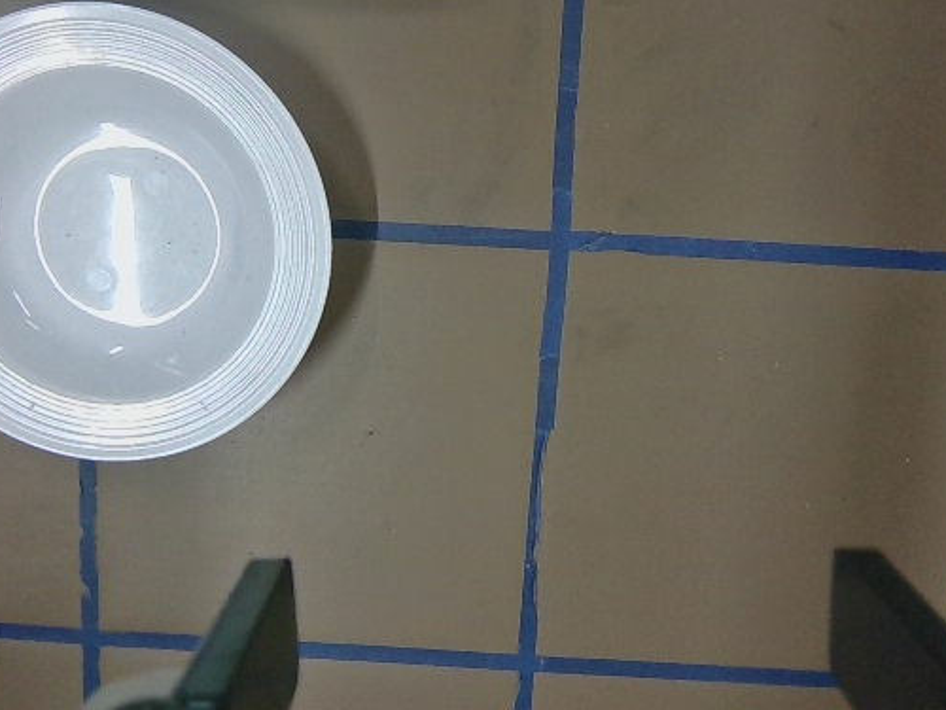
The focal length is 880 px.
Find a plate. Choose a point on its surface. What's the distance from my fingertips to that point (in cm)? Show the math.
Where the fingertips would meet: pixel (556, 572), depth ≈ 16.0 cm
Plate: pixel (106, 235), depth ≈ 44.9 cm
Ahead = object depth - fingertip depth = 44.9 - 16.0 = 28.9 cm
Right of the fingertips ≈ -20.8 cm
Down from the fingertips ≈ -6.8 cm
Distance = √(ahead² + right² + down²) = √(28.9² + (-20.8)² + (-6.8)²) = 36.3 cm
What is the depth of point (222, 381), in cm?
43.9
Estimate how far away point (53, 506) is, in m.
0.48
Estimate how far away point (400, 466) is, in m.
0.47
